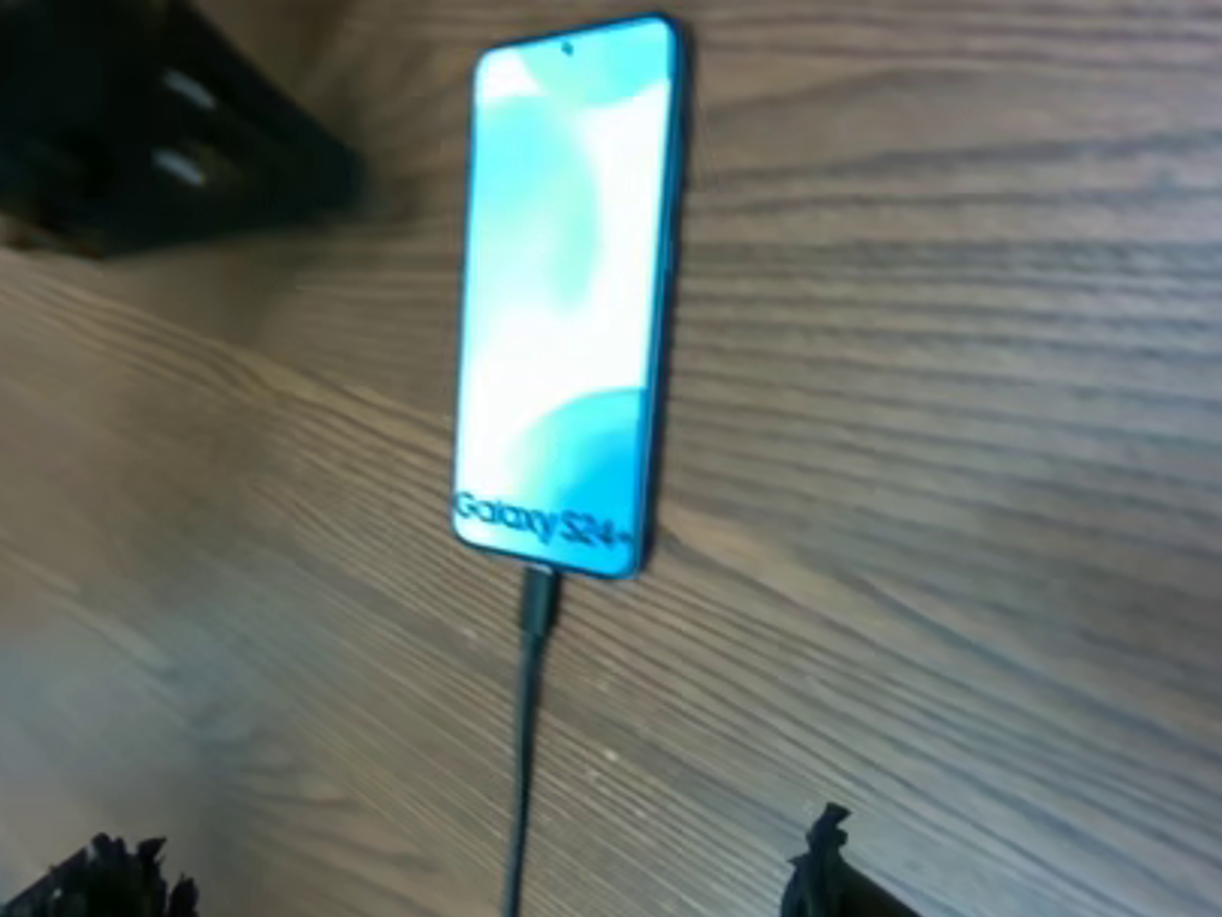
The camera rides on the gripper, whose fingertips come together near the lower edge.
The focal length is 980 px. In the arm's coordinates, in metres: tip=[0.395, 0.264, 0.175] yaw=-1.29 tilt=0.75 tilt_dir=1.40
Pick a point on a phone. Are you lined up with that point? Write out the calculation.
Phone: at (580, 88)
Spot straight below the gripper: (973, 616)
Gap right in the picture ≈ -0.108 m
Gap up in the picture ≈ 0.138 m
Picture right, in the arm's axes = (cos(yaw), sin(yaw)) = (cos(-1.29), sin(-1.29)) = (0.277, -0.961)
Picture up, in the arm's axes = (-sin(yaw), cos(yaw)) = (0.961, 0.277)
Move = gap right · picture right + gap up · picture up = -0.108 · (0.277, -0.961) + 0.138 · (0.961, 0.277) = (0.103, 0.142) m
Goal = tip + move = (0.395, 0.264) + (0.103, 0.142) = (0.498, 0.406) m
Distance to move = √(0.103² + 0.142²) = 0.175 m
Lined up (within 0.02 m)? 0.175 ≥ 0.02, so no
